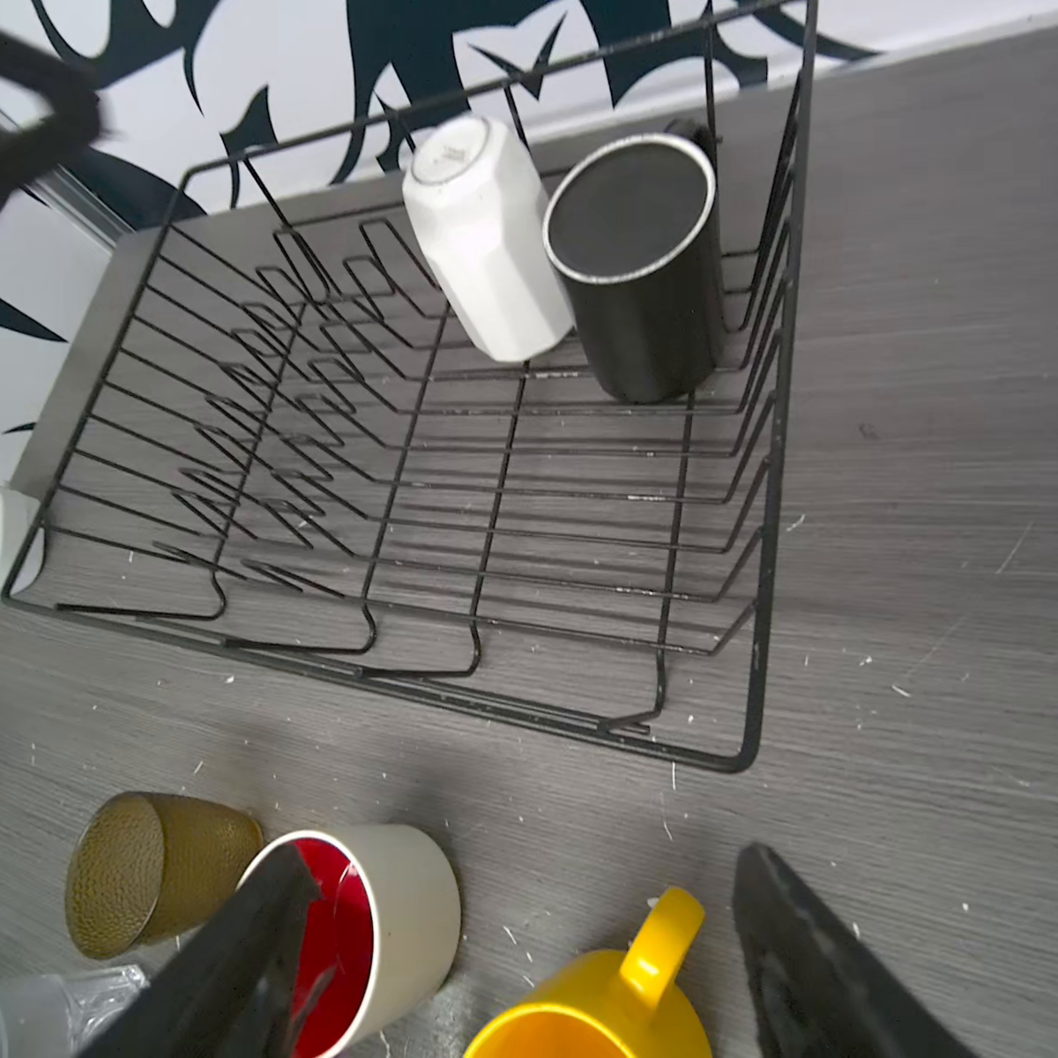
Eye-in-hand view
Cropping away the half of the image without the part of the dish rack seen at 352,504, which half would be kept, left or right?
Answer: left
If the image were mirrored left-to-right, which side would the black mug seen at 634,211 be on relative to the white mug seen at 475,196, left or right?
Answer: left
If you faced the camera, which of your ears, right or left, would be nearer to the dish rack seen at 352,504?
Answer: right
